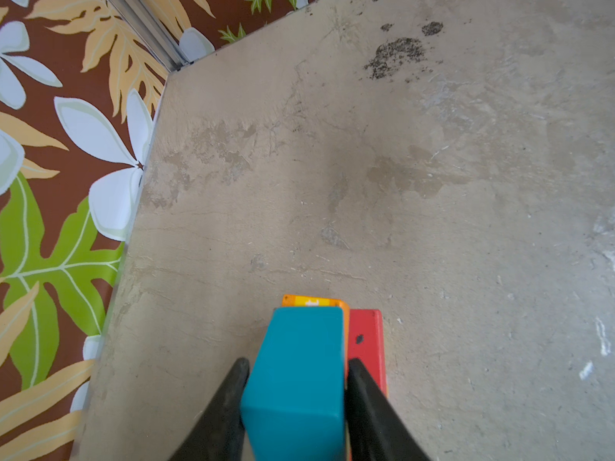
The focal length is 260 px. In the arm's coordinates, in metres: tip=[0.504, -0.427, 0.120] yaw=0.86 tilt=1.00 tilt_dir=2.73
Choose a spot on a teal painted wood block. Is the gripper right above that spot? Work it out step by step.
Teal painted wood block: pixel (294, 391)
Where the gripper would land: (294, 377)
Error right in the picture ≈ 0.005 m
Error up in the picture ≈ -0.003 m
Picture right, in the arm's axes = (cos(yaw), sin(yaw)) = (cos(0.86), sin(0.86)) = (0.652, 0.758)
Picture up, in the arm's axes = (-sin(yaw), cos(yaw)) = (-0.758, 0.652)
Move = error right * picture right + error up * picture up = 0.005 * (0.652, 0.758) + (-0.003) * (-0.758, 0.652) = (0.006, 0.002) m
New position = tip + move = (0.504, -0.427) + (0.006, 0.002) = (0.510, -0.425) m
Length of the move = sqrt(0.006^2 + 0.002^2) = 0.006 m
Lined up (within 0.02 m)? 0.006 < 0.02, so yes
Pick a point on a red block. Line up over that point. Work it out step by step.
Red block: pixel (366, 348)
Where the gripper would land: (294, 377)
Error right in the picture ≈ 0.020 m
Error up in the picture ≈ 0.011 m
Picture right, in the arm's axes = (cos(yaw), sin(yaw)) = (cos(0.86), sin(0.86)) = (0.652, 0.758)
Picture up, in the arm's axes = (-sin(yaw), cos(yaw)) = (-0.758, 0.652)
Move = error right * picture right + error up * picture up = 0.020 * (0.652, 0.758) + 0.011 * (-0.758, 0.652) = (0.005, 0.022) m
New position = tip + move = (0.504, -0.427) + (0.005, 0.022) = (0.509, -0.405) m
Length of the move = sqrt(0.005^2 + 0.022^2) = 0.023 m
Lined up before moving (within 0.02 m)? 0.023 >= 0.02, so no
